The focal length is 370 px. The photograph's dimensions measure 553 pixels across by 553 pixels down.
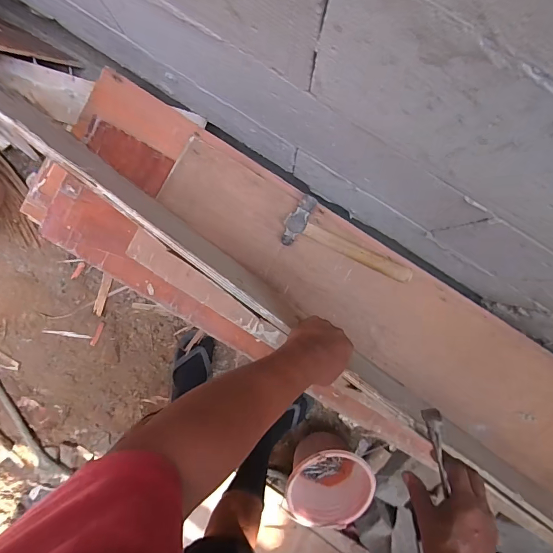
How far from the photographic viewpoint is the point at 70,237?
0.876 metres

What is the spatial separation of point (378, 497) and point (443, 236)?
0.957 metres

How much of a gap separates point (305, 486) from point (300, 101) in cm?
119.3

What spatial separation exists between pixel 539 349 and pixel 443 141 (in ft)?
2.241

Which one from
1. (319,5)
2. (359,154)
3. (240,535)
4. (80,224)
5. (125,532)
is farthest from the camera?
(80,224)

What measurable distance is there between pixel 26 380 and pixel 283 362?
46.31 inches

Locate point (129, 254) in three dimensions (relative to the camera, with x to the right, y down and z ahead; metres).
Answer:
(-0.343, -0.052, 0.860)

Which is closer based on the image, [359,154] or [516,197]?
[516,197]

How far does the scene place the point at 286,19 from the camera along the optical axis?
31.6cm

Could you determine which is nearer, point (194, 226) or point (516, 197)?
point (516, 197)

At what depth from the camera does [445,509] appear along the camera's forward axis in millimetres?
399

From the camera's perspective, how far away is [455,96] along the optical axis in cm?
28.2

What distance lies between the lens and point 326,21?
29.1cm

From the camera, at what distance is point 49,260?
1.110 meters

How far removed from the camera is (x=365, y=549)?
3.847 ft

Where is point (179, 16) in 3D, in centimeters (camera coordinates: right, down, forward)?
(-11.2, -30.1, 42.7)

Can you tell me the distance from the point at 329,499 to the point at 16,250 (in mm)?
1245

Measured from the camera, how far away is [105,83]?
0.833 m

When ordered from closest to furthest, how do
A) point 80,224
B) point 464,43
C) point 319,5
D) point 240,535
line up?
point 464,43, point 319,5, point 240,535, point 80,224

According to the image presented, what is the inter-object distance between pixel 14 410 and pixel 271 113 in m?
1.267

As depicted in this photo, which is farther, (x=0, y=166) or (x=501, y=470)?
(x=0, y=166)

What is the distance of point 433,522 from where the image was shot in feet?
1.312

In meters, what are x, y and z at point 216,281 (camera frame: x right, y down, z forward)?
(-0.084, 0.007, 0.516)
